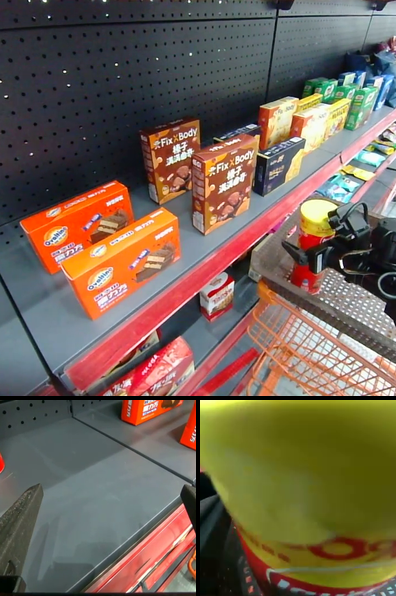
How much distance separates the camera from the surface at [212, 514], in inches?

around 3.6in

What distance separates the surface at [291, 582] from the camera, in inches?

around 2.9in

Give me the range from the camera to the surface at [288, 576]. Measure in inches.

around 2.8in

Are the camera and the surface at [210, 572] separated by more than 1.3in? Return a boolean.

true

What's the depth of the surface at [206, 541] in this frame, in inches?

around 3.0in

